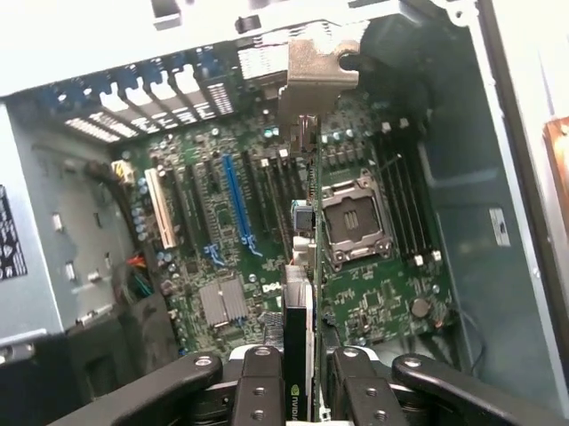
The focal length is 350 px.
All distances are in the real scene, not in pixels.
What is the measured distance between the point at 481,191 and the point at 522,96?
0.265ft

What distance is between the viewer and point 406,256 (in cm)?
38.6

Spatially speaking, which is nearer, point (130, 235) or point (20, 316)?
point (20, 316)

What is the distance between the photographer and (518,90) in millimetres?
240

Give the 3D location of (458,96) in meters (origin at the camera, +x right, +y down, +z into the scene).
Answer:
(0.144, -0.100, 0.287)

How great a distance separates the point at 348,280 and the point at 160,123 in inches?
10.18

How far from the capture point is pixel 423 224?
0.387 meters

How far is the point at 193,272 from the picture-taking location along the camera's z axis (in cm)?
38.1

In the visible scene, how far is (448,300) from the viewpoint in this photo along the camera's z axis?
391 mm

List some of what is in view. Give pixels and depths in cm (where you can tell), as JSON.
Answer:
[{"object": "CPU socket", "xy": [356, 217], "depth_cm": 38.5}, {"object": "silver bracket", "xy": [320, 67], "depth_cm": 11.3}, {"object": "gpu", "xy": [302, 266]}]

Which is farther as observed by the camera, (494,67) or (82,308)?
(82,308)

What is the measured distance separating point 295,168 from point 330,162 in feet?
0.126

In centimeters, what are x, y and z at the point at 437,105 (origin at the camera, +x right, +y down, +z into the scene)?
(14.5, -10.6, 32.8)

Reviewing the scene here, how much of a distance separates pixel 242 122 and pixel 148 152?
0.352ft

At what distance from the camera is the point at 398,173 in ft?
1.270

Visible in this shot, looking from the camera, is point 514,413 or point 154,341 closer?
point 514,413

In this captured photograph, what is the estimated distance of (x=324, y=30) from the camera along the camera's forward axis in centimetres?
29.0

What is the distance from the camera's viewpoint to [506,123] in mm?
241
